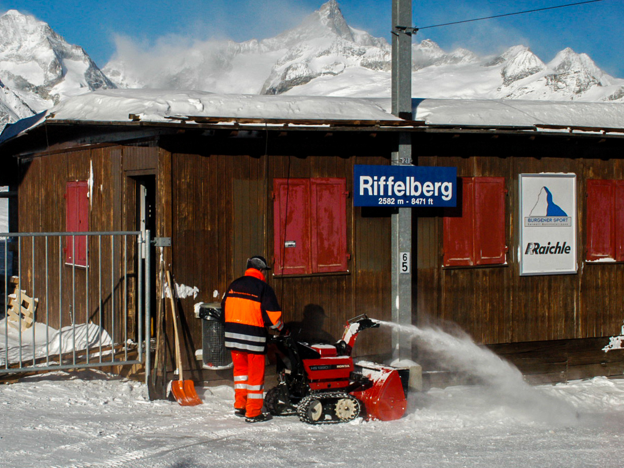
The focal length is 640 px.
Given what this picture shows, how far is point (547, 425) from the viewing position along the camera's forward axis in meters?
7.55

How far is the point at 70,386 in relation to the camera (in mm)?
7918

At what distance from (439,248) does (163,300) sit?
4051 millimetres

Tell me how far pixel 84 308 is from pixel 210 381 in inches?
116

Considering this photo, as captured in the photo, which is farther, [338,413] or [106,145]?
[106,145]

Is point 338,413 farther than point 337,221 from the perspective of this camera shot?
No

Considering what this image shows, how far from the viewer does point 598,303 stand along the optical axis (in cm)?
1036

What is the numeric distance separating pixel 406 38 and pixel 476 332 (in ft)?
14.5

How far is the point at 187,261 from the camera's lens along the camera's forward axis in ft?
26.8

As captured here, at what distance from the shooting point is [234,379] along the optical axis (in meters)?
7.24

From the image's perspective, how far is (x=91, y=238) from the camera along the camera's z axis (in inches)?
389

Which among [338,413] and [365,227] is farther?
[365,227]

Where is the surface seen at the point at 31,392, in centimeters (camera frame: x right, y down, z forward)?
(-334, 189, 759)

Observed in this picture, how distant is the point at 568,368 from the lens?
10258mm

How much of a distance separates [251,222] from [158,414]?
2721 millimetres

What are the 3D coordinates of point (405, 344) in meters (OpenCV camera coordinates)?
(1.31, 1.55, 9.05)

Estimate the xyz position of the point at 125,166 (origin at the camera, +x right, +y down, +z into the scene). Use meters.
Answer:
(-2.62, -0.95, 8.97)

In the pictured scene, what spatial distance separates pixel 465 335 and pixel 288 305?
2.82 meters

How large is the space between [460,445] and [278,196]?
12.7 ft

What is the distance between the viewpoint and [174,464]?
18.5 feet

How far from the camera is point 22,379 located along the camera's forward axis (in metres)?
8.00
